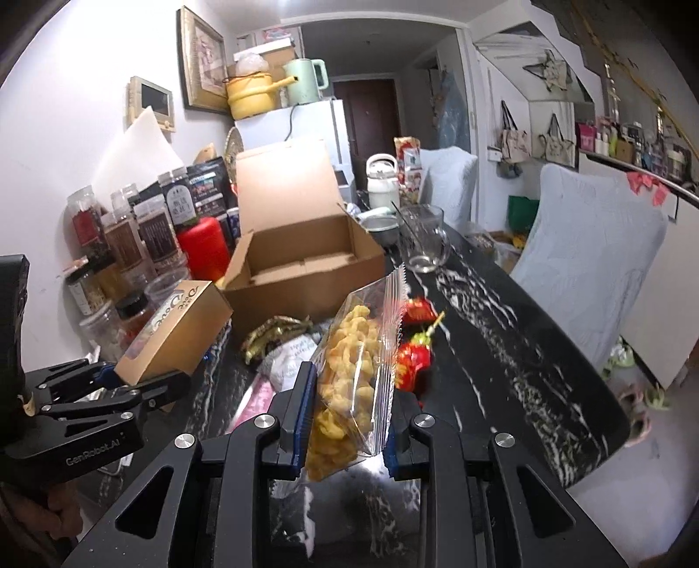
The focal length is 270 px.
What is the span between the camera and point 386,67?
8.759ft

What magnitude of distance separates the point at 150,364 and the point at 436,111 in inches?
109.28

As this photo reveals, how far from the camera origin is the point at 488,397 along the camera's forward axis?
0.247m

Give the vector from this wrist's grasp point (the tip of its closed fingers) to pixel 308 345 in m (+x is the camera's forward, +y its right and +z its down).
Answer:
(0.162, -0.041, 0.016)

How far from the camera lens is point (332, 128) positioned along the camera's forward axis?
3.492 feet

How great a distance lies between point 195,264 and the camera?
44.8 centimetres

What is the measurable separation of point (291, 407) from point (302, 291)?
0.293 meters

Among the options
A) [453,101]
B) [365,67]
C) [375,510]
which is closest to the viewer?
[375,510]

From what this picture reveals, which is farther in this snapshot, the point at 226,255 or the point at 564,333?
the point at 226,255

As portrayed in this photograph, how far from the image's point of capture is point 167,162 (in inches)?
22.55

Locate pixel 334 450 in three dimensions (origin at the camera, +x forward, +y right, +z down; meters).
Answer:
(0.097, -0.004, 0.062)

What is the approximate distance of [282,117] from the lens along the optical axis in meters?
1.003

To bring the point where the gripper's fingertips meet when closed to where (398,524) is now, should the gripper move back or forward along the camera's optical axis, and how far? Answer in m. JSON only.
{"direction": "forward", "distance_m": 0.029}

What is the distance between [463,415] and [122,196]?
60.3cm

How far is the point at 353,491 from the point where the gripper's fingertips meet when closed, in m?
0.146

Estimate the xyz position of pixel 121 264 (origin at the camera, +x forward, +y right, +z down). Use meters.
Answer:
(0.333, -0.372, -0.055)

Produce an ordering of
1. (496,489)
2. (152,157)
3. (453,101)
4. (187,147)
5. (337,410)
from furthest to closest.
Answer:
(453,101) > (187,147) > (152,157) > (337,410) > (496,489)

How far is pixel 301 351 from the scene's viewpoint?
285 mm

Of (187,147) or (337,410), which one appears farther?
(187,147)

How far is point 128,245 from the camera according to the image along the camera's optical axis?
1.081ft

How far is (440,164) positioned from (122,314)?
103.0cm

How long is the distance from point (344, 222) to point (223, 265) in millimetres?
274

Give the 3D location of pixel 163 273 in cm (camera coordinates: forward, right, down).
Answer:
(38.9, -31.3, -4.3)

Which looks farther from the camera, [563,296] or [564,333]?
[563,296]

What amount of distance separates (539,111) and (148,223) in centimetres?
280.2

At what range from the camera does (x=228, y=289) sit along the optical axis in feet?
1.135

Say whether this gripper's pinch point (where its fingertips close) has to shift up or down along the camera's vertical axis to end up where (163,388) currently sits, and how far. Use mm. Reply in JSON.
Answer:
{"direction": "down", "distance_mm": 19}
